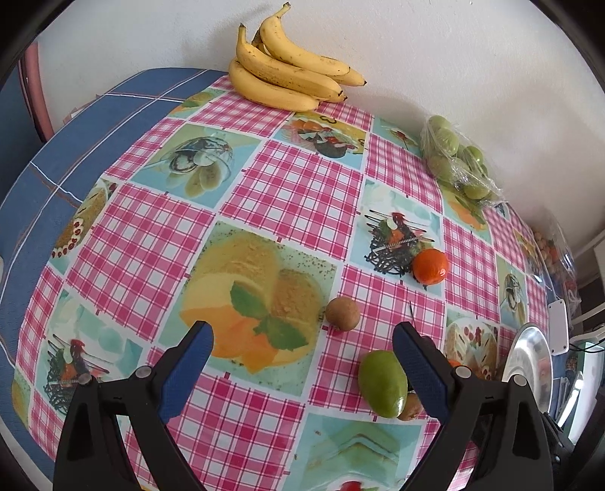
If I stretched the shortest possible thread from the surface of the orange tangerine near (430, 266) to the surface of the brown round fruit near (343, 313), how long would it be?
8.1 cm

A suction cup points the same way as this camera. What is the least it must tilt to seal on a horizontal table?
31 deg

